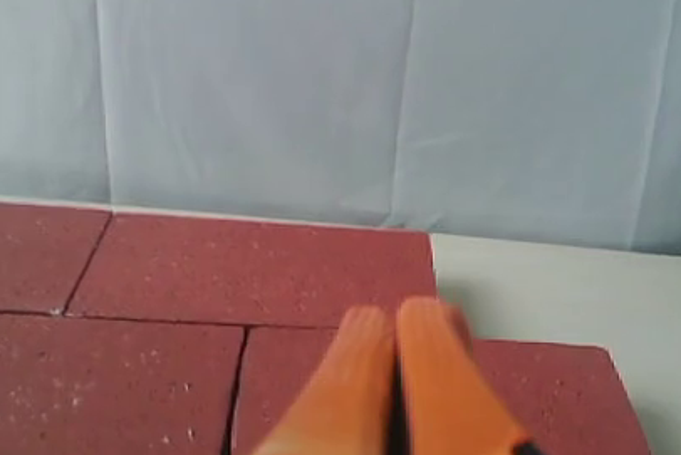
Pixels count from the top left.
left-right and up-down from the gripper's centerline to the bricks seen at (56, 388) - Left 188 millimetres, down 216 millimetres.
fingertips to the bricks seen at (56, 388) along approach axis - 287 millimetres.
